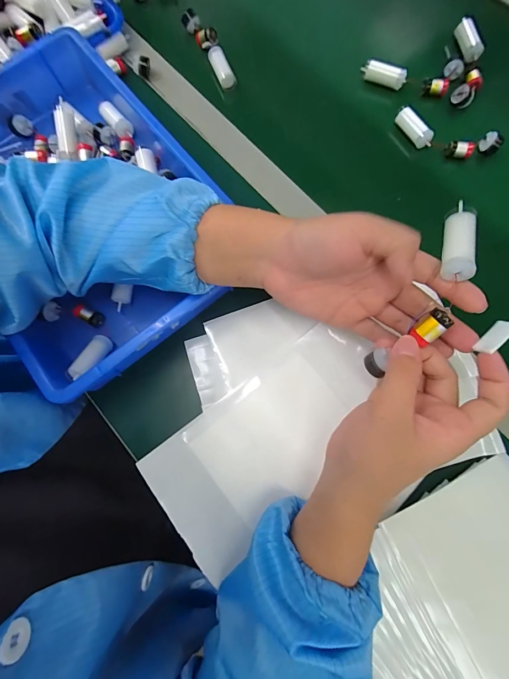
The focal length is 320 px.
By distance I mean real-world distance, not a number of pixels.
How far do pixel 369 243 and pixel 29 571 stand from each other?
308 millimetres

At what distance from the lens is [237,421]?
32.7cm

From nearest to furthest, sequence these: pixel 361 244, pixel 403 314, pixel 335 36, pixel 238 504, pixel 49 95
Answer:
pixel 361 244
pixel 403 314
pixel 238 504
pixel 49 95
pixel 335 36

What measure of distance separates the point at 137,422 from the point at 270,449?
14.0 centimetres

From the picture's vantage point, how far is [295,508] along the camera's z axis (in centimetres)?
28.3

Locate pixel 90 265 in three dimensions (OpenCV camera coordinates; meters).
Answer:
(-0.141, -0.063, 0.280)

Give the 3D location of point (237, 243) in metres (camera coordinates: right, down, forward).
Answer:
(-0.013, -0.074, 0.252)

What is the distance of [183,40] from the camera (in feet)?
1.84

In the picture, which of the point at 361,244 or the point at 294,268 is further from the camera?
the point at 294,268

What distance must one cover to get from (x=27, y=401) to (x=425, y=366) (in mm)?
321

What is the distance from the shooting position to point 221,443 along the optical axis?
1.062ft

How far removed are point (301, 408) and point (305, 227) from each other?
17.5 centimetres

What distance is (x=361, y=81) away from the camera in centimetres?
45.2

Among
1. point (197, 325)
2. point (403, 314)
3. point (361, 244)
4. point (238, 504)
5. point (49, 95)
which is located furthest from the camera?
point (49, 95)

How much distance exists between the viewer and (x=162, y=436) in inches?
12.95

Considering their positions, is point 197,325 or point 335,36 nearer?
point 197,325

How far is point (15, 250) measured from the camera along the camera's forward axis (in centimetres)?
24.4

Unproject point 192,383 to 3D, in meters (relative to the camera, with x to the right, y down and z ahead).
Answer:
(-0.066, 0.047, 0.344)

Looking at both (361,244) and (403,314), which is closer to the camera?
(361,244)

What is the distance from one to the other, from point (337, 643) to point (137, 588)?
0.599 feet

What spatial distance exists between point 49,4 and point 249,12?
37.2 cm

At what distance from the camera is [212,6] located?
60.1cm

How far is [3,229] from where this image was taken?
242 mm
